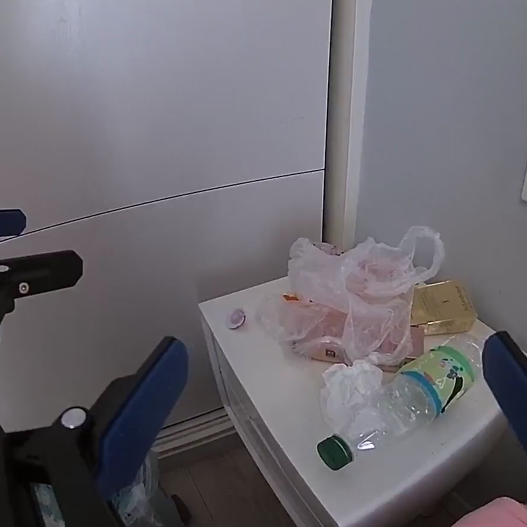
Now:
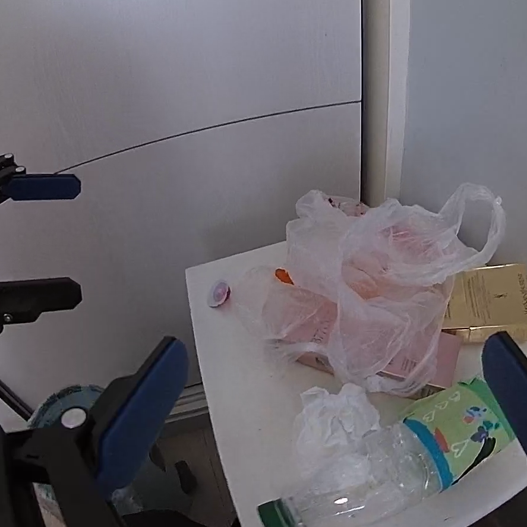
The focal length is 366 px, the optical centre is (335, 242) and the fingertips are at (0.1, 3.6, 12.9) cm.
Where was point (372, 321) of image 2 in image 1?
[370, 314]
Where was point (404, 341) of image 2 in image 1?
[390, 329]
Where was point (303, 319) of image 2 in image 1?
[315, 324]
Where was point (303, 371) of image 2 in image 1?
[316, 364]
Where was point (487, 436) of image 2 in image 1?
[456, 376]
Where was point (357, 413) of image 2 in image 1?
[366, 379]
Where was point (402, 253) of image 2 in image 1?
[376, 276]
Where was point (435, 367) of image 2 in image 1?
[411, 345]
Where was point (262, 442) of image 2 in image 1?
[299, 414]
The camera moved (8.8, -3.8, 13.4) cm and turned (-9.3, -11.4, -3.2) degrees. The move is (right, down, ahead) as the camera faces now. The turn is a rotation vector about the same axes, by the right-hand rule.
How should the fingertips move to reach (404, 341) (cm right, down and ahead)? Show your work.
Match in image 1: (390, 329)
Lens distortion: small
Corrected for the turn = (390, 329) rotated by (9.3, 11.4, 3.2) degrees = (462, 276)
Parallax in y = 276 - 341 = -65 px
Pixels from centre = 276 - 242 = 34 px
Depth = (focal length * move down - pixels from centre * move ahead) / parallax = (366 * (-3.8) - 34 * 13.4) / (-65) = (-1390.8 - 455.6) / (-65) = -1846.4 / (-65) = 28.4 cm
Right of the camera ~ 5.6 cm
Down from the camera ~ 8.0 cm
Offset = (right, down, depth) - fingertips = (5.6, 8.0, 28.4) - (0.1, 3.6, 12.9) = (5.5, 4.4, 15.5) cm
Between the fingers? no
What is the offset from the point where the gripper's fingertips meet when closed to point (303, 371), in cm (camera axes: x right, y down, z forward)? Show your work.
Match in image 1: (316, 364)
Lens distortion: small
Corrected for the turn = (316, 364) rotated by (9.3, 11.4, 3.2) degrees = (384, 302)
Parallax in x = 384 - 303 = 81 px
Pixels from centre = 384 - 335 = 49 px
Depth = (focal length * move right - pixels from centre * move ahead) / parallax = (366 * 8.8 - 49 * 13.4) / 81 = (3220.8 - 656.6) / 81 = 2564.2 / 81 = 31.7 cm
Right of the camera ~ -2.9 cm
Down from the camera ~ 11.6 cm
Offset = (right, down, depth) - fingertips = (-2.9, 11.6, 31.7) - (0.1, 3.6, 12.9) = (-3.0, 8.0, 18.8) cm
Between the fingers? no
